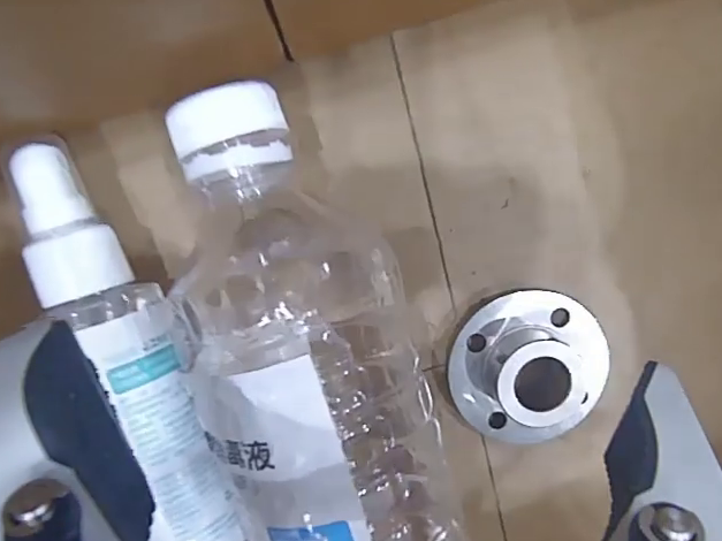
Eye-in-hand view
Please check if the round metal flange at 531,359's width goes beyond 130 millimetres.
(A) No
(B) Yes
A
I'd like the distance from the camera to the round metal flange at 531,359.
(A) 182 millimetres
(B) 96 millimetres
A
